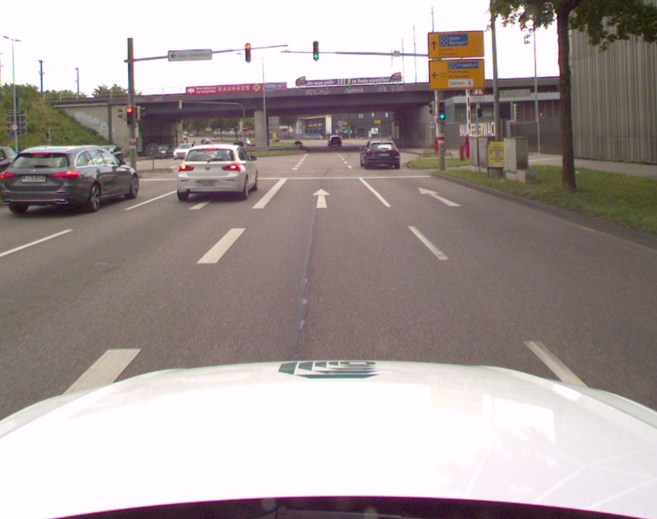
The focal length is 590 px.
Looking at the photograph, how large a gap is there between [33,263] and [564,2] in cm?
1236

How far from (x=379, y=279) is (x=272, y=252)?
6.46 ft

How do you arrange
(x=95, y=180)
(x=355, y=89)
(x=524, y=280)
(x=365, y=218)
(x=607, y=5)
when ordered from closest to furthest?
1. (x=524, y=280)
2. (x=365, y=218)
3. (x=95, y=180)
4. (x=607, y=5)
5. (x=355, y=89)

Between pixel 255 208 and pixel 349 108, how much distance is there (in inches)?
2580

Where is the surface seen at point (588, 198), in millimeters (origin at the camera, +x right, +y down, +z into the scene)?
(5561, -1331, 12809)

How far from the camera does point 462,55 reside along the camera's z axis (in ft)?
83.4

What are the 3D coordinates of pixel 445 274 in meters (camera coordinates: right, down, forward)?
(1.28, 0.14, 6.76)

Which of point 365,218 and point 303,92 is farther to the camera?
point 303,92

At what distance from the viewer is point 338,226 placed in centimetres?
1053

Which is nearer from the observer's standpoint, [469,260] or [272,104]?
[469,260]

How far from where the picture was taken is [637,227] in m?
9.04

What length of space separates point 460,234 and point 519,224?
1.52 m

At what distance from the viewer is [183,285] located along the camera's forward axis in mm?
6458

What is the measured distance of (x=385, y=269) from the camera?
710 centimetres

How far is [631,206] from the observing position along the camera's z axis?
37.3 ft

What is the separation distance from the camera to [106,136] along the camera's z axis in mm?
68521

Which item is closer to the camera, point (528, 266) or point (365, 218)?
point (528, 266)

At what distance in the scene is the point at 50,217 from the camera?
11942mm

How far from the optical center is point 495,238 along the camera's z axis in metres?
9.13

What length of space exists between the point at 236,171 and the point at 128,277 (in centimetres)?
811

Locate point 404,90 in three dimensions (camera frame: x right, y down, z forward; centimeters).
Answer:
(840, -1850, 6376)

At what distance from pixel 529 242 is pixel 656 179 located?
1005 cm

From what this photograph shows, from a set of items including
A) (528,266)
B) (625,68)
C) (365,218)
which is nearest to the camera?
(528,266)
